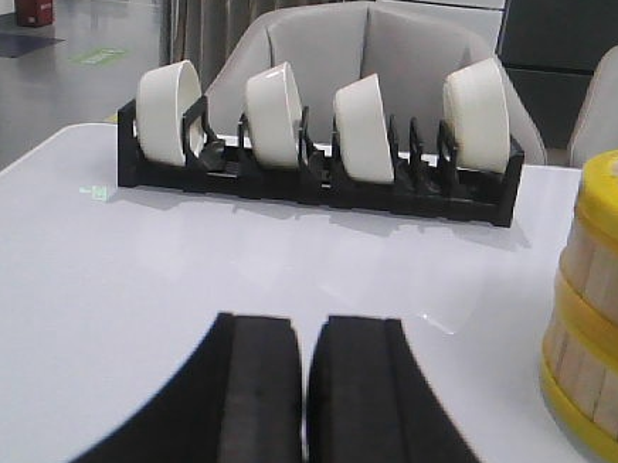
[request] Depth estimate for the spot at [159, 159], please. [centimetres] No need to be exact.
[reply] 71 centimetres
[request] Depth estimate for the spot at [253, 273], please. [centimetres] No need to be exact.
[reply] 56 centimetres
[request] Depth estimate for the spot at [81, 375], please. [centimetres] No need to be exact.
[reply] 42 centimetres
